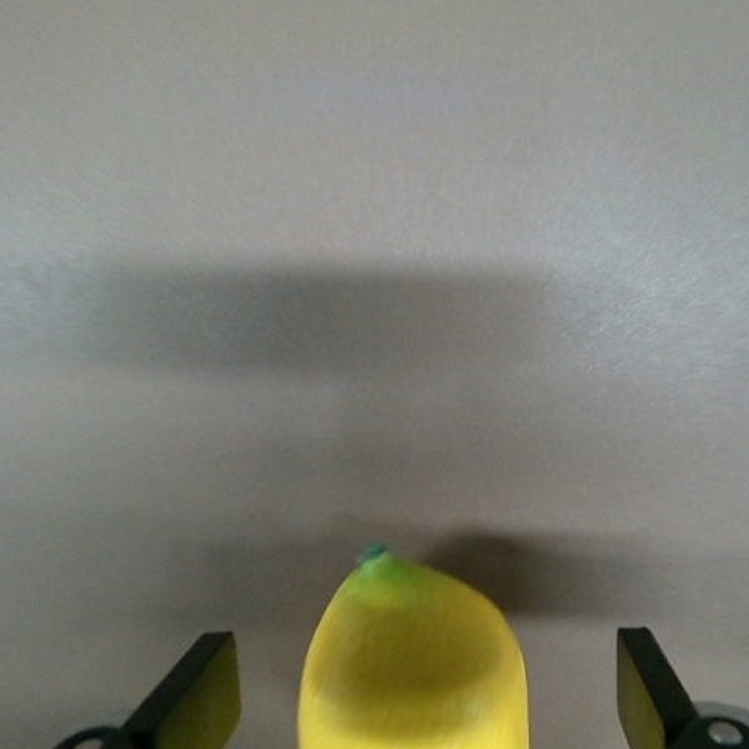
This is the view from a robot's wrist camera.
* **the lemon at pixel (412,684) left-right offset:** left by 3mm
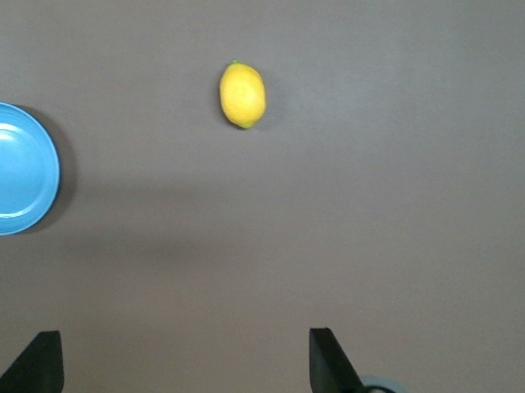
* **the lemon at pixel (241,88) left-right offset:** right by 50mm
